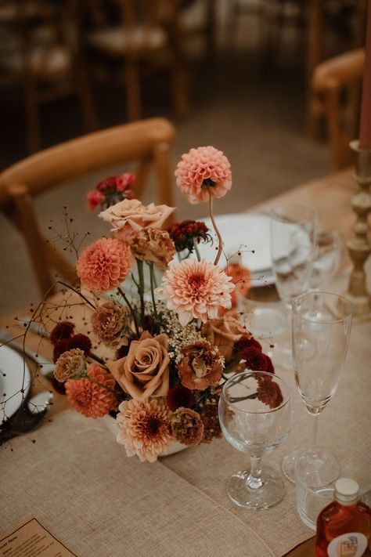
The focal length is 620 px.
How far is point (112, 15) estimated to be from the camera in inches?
176

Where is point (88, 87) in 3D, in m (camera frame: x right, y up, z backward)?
(-0.63, 1.23, -3.99)

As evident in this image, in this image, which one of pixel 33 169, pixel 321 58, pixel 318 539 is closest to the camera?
pixel 318 539

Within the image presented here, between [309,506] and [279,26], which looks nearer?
[309,506]

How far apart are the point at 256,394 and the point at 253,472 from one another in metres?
0.11

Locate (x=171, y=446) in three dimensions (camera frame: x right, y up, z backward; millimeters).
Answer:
(-19, -222, -824)

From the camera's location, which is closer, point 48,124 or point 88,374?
point 88,374

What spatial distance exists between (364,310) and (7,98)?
4.28m

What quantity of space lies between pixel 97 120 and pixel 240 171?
1302mm

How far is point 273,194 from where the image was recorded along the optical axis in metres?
3.29

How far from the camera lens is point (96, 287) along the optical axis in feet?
2.22

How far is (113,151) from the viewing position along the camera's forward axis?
1.57 meters

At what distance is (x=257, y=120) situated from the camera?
417cm

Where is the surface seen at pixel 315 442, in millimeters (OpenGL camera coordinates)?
(169, -213, -811)

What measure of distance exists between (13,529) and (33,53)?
3.29m

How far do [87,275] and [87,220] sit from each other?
99.2 inches

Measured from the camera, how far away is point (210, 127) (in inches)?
161

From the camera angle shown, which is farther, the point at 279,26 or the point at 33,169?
the point at 279,26

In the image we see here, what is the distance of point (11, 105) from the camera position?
466 cm

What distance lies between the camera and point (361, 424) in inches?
34.5

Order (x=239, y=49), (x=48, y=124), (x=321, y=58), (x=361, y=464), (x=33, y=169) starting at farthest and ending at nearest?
(x=239, y=49)
(x=48, y=124)
(x=321, y=58)
(x=33, y=169)
(x=361, y=464)

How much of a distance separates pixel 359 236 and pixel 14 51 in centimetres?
318

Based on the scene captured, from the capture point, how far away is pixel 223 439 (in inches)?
34.5
